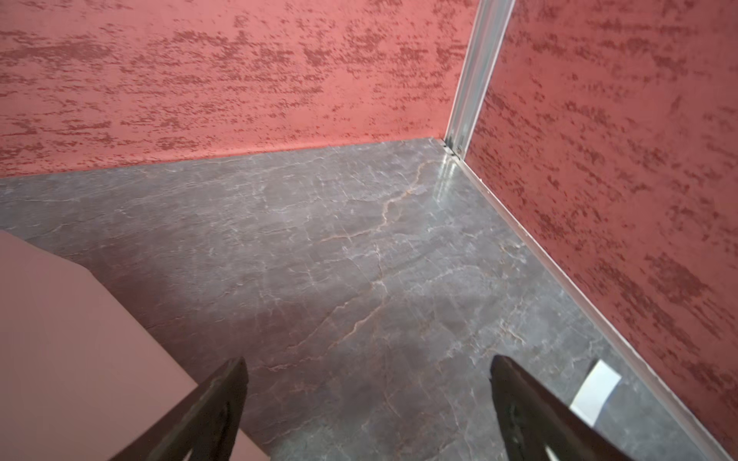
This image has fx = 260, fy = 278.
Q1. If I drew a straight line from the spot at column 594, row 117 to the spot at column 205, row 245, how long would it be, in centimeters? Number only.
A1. 42.8

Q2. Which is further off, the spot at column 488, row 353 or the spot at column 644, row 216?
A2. spot at column 644, row 216

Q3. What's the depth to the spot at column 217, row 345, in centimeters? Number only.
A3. 20.4

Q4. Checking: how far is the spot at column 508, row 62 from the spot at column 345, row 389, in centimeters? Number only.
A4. 43.5

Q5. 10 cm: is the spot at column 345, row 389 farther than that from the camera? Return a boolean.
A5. true

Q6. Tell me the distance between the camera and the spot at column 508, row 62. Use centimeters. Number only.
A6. 36.8

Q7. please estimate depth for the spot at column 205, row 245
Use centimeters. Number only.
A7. 27.0

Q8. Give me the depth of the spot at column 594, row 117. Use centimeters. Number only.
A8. 27.3

